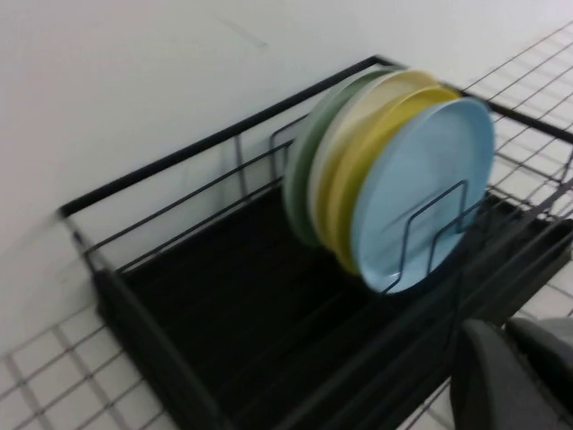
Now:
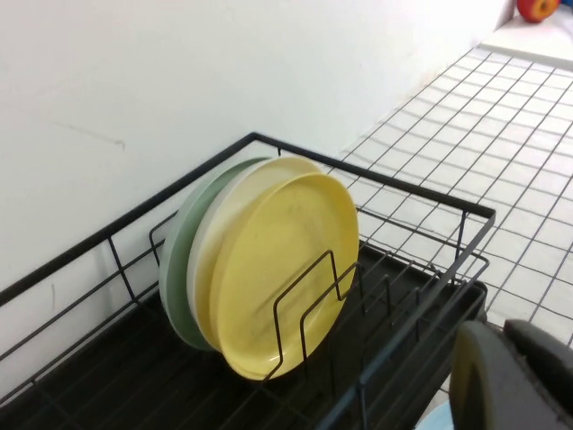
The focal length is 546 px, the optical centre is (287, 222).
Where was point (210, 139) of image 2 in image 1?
[334, 58]
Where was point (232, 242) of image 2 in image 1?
[358, 142]
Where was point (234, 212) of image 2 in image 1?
[361, 117]
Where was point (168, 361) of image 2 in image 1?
[270, 254]
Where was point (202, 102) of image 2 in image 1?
[334, 20]
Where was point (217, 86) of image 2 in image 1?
[349, 7]
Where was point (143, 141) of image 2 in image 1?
[279, 50]
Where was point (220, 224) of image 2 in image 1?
[348, 125]
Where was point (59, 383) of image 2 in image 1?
[178, 257]
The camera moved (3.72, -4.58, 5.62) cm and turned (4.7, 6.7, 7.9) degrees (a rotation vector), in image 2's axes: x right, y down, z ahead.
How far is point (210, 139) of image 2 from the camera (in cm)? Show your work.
Same point in image 1: (334, 58)
Lens distortion: small
With the camera's turn undone = (334, 58) rotated by (-4.7, -6.7, -7.9) degrees = (250, 105)
Shift in x = 250 - 210 = 40 px
Pixels from centre = 250 - 287 = -37 px
Depth = (focal length · move right - pixels from centre · move ahead) / shift = (546 · 3.72 - (-37) · 5.62) / 40 = (2031.12 - (-207.94)) / 40 = 2239.06 / 40 = 56.0 cm
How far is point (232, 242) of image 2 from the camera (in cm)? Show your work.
Same point in image 1: (358, 142)
Lens distortion: small
With the camera's turn undone = (358, 142) rotated by (-4.7, -6.7, -7.9) degrees = (285, 183)
Shift in y = 183 - 242 = -59 px
Pixels from centre = 183 - 222 = -39 px
Depth = (focal length · move down - pixels from centre · move ahead) / shift = (546 · (-4.58) - (-39) · 5.62) / (-59) = (-2500.68 - (-219.18)) / (-59) = -2281.5 / (-59) = 38.7 cm
